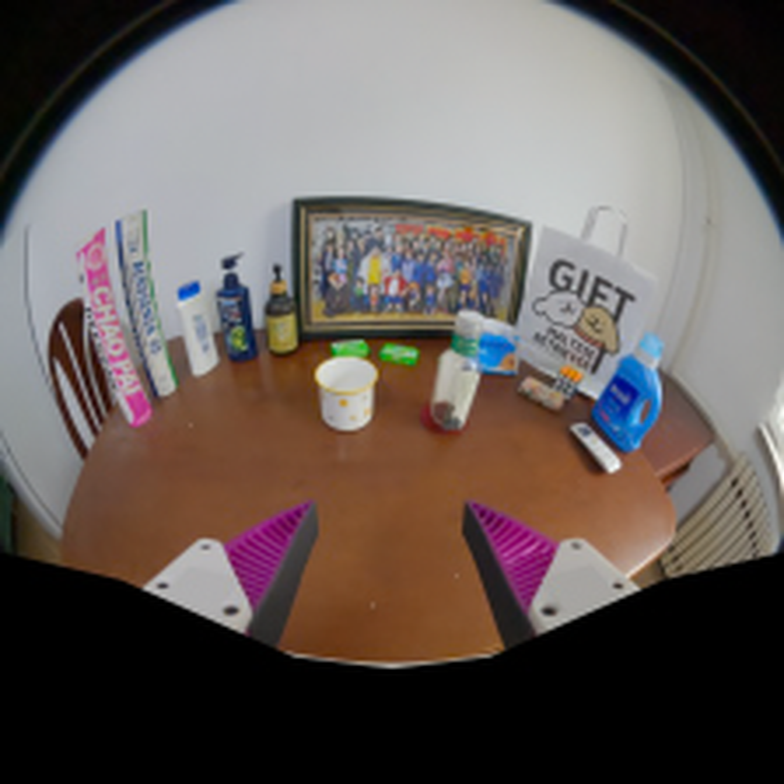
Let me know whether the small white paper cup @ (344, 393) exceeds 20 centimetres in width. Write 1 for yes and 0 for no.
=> 0
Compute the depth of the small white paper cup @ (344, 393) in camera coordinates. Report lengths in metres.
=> Maybe 0.438 metres.
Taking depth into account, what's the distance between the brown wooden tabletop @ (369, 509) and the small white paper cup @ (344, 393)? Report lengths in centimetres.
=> That's roughly 16.6 centimetres.
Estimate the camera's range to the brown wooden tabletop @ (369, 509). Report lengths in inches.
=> It's roughly 15.2 inches from the lens.
